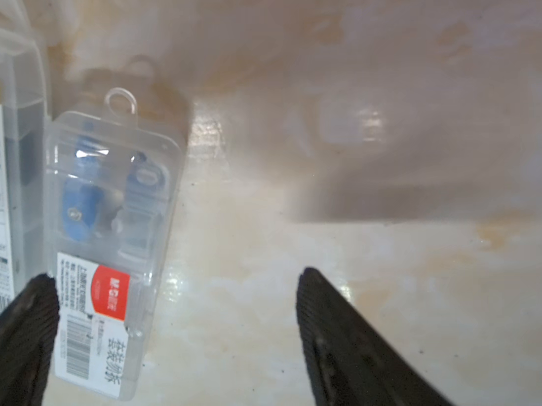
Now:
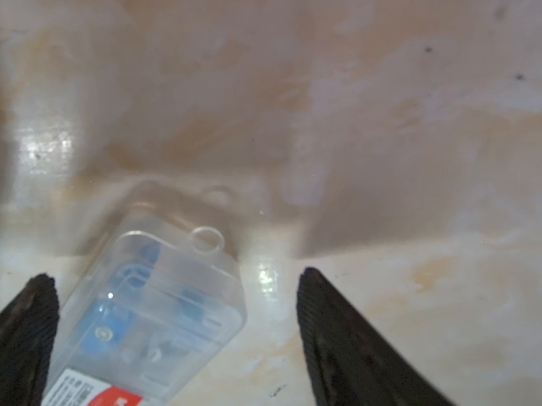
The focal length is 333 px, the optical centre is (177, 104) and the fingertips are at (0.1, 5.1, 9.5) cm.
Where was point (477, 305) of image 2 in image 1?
out of view
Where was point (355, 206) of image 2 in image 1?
[402, 147]
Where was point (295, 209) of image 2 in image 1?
[334, 148]
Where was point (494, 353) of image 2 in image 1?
out of view
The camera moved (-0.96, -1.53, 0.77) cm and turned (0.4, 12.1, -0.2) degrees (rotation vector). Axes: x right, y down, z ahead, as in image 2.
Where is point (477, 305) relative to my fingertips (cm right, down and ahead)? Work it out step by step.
Match in image 1: out of view, so can't triangulate
Depth ≈ 10.9 cm
Right of the camera ≈ 9.9 cm
Down from the camera ≈ 6.2 cm
Offset = (right, down, depth) − fingertips = (9.9, 6.2, 10.9) − (0.1, 5.1, 9.5) = (9.8, 1.1, 1.4) cm
Between the fingers? no
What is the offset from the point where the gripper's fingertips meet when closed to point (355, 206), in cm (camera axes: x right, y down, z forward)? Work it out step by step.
Match in image 1: (402, 147)
Lens distortion: small
Without the rotation = (402, 147) rotated by (-0.4, -12.1, 0.2) degrees = (311, 145)
Disparity in y = 145 − 206 = -61 px
Pixels from centre = 145 − 104 = 41 px
Depth = (focal length × move down − pixels from centre × move ahead) ÷ disparity = (333 × (-1.53) − 41 × 0.77) ÷ (-61) = (-509.49 − 31.57) ÷ (-61) = -541.06 ÷ (-61) = 8.9 cm
Right of the camera = (x − centre x) × depth ÷ focal length = (355 − 177) × 8.9 ÷ 333 = 4.8 cm
Down from the camera = (y − centre y) × depth ÷ focal length = (206 − 104) × 8.9 ÷ 333 = 2.7 cm
Offset = (right, down, depth) − fingertips = (4.8, 2.7, 8.9) − (0.1, 5.1, 9.5) = (4.7, -2.4, -0.6) cm
Between the fingers? no
